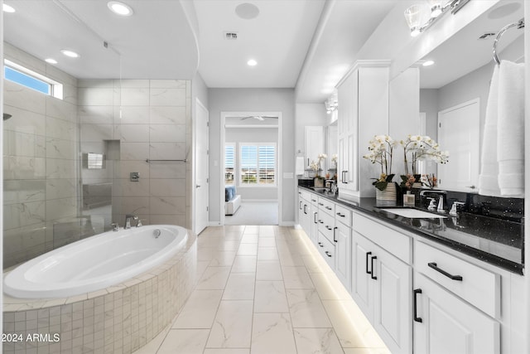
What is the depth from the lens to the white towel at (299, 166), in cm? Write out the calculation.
Opposite edges: (299, 156), (299, 175)
True span across the view ≈ 35.8 cm
Apparent span = 175 − 156 = 19 px
Focal length ≈ 250 px
Depth = focal length × true span / apparent span = 250 × 35.8 / 19 = 471.1 cm
